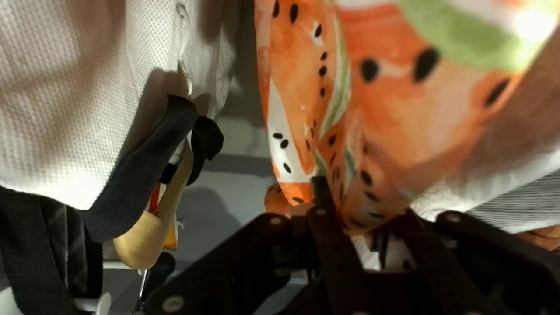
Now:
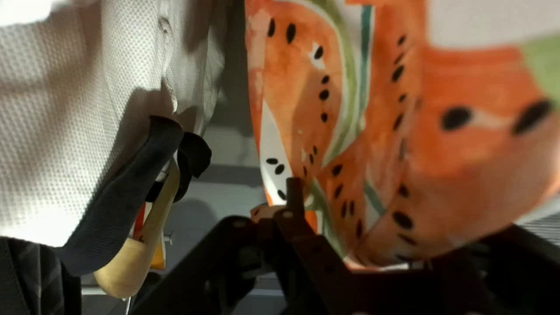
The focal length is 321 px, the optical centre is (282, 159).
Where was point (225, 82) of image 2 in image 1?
[237, 70]
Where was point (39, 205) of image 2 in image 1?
[69, 167]
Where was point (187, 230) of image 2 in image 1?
[199, 219]
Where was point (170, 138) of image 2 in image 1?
[185, 117]
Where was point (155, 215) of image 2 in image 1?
[169, 195]
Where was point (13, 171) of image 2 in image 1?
[48, 131]
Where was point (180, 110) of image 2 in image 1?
[194, 94]
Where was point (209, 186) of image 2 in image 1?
[220, 175]
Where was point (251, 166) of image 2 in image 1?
[260, 156]
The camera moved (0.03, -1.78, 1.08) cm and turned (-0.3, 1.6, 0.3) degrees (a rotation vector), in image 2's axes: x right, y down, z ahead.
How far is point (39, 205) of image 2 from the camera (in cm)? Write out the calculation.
Same point in image 1: (69, 167)
Lens distortion: small
With the camera's turn undone = (69, 167) rotated by (0.3, -1.6, -0.3) degrees = (56, 167)
Shift in y = 167 - 205 = -38 px
Pixels from centre = 167 - 159 = 8 px
Depth = (focal length * move down - pixels from centre * move ahead) / shift = (321 * (-1.78) - 8 * 1.08) / (-38) = (-571.38 - 8.64) / (-38) = -580.02 / (-38) = 15.3 cm
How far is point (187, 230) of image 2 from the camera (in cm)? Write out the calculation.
Same point in image 1: (199, 219)
Lens distortion: small
With the camera's turn undone = (199, 219) rotated by (0.3, -1.6, -0.3) degrees = (190, 218)
Shift in y = 218 - 230 = -12 px
Pixels from centre = 218 - 159 = 59 px
Depth = (focal length * move down - pixels from centre * move ahead) / shift = (321 * (-1.78) - 59 * 1.08) / (-12) = (-571.38 - 63.72) / (-12) = -635.1 / (-12) = 52.9 cm
